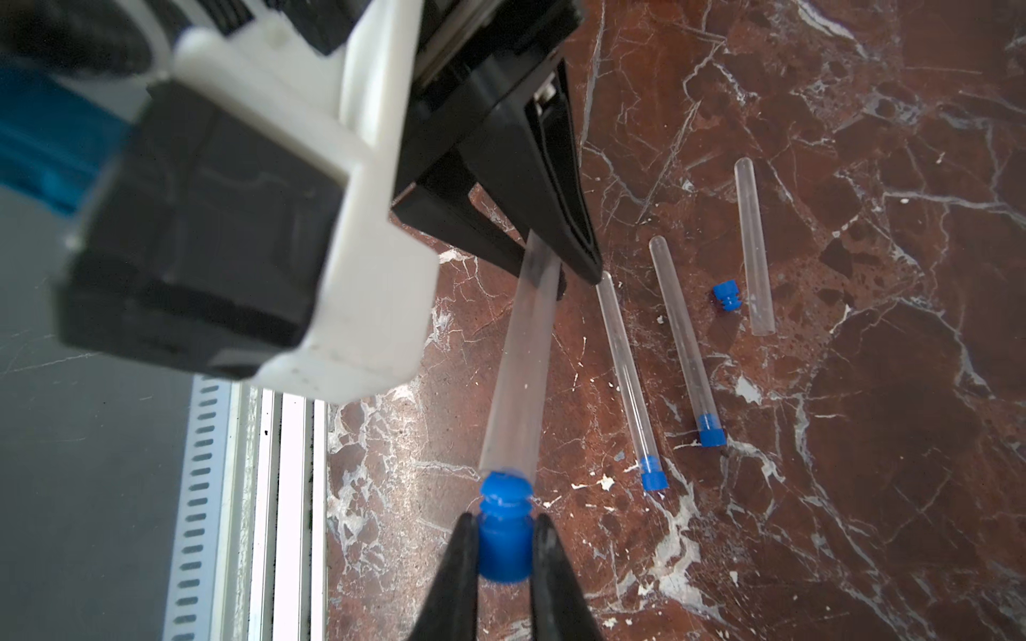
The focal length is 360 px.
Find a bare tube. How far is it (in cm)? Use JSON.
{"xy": [754, 243], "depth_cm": 29.5}
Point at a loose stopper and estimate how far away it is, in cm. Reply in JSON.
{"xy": [725, 293], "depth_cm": 28.2}
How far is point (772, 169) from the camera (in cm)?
32.0
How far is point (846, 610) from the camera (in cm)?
22.8
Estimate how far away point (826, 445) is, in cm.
25.5
